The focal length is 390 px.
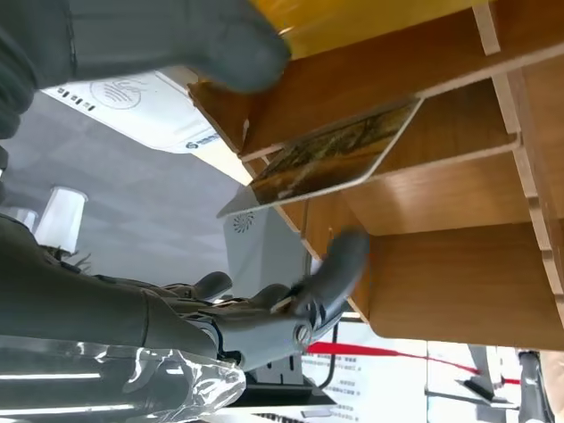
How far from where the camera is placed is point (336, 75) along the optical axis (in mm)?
142

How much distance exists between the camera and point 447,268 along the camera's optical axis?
213 mm

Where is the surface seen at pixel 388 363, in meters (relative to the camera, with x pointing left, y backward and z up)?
(-1.427, -5.215, -2.046)

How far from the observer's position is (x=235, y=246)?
4.032ft

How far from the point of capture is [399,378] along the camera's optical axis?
16.938 feet

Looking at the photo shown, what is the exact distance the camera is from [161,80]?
20.4 centimetres

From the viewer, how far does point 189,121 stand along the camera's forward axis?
0.781 ft

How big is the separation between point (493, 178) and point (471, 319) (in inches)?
2.80

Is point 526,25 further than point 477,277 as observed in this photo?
No

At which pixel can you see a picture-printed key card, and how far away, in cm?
[326,157], 11.5 cm

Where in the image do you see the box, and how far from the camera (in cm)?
(456,202), 20.3 cm

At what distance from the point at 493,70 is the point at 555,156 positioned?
87 millimetres

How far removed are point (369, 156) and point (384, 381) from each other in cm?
569.3

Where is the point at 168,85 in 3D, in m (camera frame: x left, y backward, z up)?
(0.062, -0.206, 0.069)

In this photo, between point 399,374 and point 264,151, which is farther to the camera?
point 399,374

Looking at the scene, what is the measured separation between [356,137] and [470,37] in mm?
42

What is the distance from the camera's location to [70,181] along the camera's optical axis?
98.87 inches

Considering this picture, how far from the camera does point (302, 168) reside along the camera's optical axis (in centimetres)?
11.9

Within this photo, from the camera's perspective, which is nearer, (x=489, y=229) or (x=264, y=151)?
(x=264, y=151)
